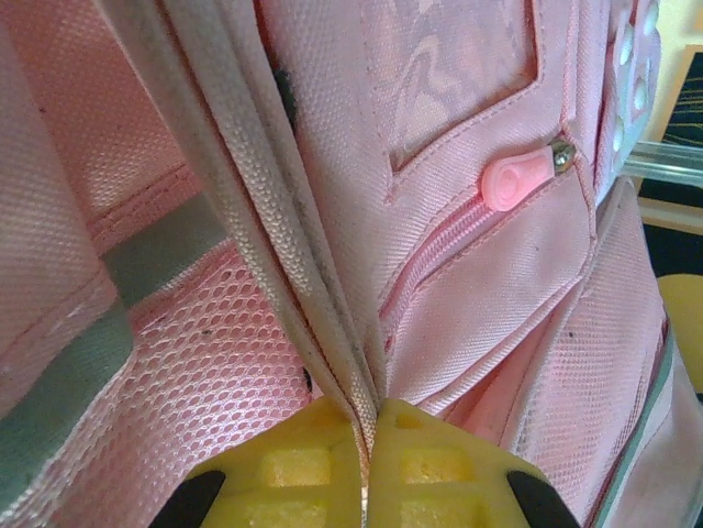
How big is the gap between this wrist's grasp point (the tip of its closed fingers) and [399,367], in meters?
0.021

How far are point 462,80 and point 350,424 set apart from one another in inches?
3.37

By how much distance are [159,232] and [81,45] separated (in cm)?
3.3

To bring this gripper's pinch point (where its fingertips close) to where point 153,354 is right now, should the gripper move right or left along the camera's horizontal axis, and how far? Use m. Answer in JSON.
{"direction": "left", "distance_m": 0.041}

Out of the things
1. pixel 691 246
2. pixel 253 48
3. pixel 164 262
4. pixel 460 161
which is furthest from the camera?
pixel 691 246

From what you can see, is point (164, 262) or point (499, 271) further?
point (499, 271)

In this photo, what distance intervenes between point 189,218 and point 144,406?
3.8 cm

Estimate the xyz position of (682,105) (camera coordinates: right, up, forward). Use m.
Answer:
(0.457, 0.221, 0.590)

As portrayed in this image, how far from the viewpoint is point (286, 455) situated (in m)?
0.070

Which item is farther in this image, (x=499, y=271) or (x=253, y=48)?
(x=499, y=271)

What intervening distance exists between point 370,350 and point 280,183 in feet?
0.136

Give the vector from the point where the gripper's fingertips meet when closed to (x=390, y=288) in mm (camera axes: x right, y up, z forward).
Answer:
(8, 29, 7)

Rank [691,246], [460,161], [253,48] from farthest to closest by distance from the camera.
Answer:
[691,246], [460,161], [253,48]

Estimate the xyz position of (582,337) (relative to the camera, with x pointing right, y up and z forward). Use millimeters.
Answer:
(86, -26, 159)

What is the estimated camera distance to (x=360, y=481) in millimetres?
62

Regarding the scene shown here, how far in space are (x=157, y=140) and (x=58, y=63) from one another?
0.059 ft

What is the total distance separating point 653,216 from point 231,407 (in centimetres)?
80.6

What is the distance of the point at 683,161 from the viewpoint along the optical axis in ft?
2.219

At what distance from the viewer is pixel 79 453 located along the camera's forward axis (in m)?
0.077

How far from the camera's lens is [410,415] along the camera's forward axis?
0.083 metres

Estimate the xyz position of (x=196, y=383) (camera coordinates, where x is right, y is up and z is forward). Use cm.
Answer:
(-3.2, -2.4, 9.1)

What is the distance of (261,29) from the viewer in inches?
2.57

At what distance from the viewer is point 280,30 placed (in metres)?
0.066

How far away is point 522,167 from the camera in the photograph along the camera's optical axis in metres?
0.126

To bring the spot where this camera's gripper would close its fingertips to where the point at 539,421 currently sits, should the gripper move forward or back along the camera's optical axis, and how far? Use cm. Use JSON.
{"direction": "forward", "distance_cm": 4.7}

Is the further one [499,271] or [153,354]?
[499,271]

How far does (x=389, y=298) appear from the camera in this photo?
101 mm
